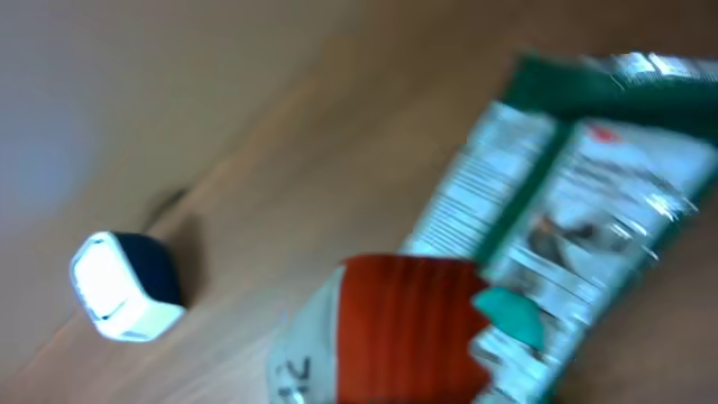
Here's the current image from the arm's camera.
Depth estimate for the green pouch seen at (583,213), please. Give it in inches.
About 7.9 in.

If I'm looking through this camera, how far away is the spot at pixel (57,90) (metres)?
About 0.329 m.

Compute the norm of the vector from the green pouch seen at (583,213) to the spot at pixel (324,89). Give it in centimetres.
About 27.7 cm.

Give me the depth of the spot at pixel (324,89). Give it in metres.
About 0.388 m.

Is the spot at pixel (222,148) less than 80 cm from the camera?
Yes.

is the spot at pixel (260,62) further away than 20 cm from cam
Yes.

